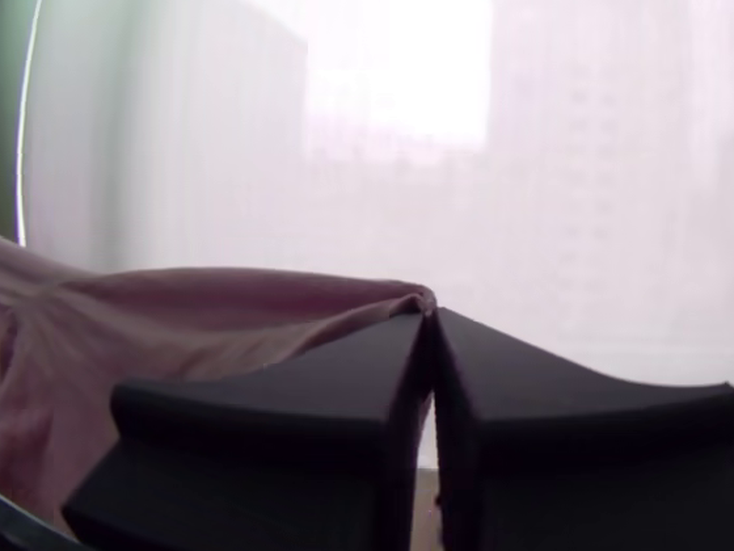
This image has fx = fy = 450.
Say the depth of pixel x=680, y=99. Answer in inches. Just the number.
19.6
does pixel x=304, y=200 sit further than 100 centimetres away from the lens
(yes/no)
no
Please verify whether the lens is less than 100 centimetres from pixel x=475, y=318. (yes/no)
yes
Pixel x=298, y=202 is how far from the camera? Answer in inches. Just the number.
28.5
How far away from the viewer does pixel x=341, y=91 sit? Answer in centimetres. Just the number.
66.1
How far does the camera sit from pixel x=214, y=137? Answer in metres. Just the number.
0.754
